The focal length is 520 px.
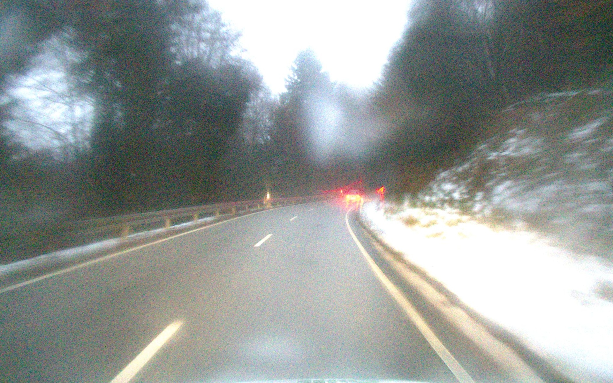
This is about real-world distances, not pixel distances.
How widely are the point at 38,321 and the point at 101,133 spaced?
21.1 metres

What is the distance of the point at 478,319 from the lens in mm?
6142

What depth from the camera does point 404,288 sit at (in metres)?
8.48

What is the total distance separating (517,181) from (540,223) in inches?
81.4

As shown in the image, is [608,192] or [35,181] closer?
[608,192]

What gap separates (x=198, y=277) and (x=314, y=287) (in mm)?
2058

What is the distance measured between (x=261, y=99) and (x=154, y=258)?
989 inches

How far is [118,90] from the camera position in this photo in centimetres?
2526

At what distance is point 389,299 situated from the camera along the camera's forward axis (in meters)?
7.58

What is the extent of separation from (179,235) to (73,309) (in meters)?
10.3

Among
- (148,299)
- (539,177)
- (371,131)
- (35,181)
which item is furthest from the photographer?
(371,131)

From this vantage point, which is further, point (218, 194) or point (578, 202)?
point (218, 194)

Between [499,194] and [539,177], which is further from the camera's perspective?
[499,194]

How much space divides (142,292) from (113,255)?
436 centimetres

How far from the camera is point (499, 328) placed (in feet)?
18.6

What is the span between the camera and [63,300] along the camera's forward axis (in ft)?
22.2

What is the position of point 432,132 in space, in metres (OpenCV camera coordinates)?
(9.21, -4.06, 39.24)

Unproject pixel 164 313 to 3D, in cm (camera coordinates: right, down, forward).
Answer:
(-179, 146, 630)

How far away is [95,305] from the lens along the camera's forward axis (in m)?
6.69

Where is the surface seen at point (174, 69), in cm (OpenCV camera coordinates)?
(-657, -543, 2474)

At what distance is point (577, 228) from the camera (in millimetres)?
8096

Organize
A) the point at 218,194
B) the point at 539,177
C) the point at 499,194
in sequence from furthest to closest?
the point at 218,194, the point at 499,194, the point at 539,177

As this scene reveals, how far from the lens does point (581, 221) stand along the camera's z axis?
808 centimetres
